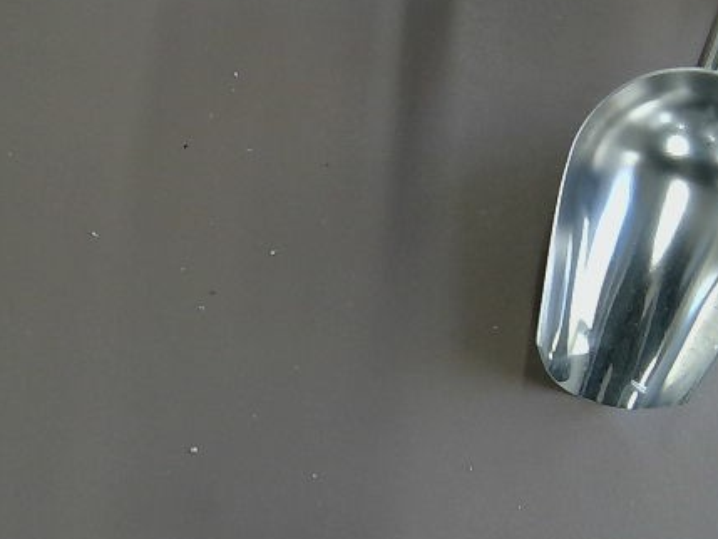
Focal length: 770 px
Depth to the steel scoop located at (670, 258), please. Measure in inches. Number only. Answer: 13.2
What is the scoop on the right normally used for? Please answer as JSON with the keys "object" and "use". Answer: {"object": "scoop", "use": "scooping up and transferring loose dry goods such as flour, grain or ice"}
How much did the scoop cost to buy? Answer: I can't tell what the scoop cost from the photo.
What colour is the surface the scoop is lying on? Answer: The surface is a brownish grey.
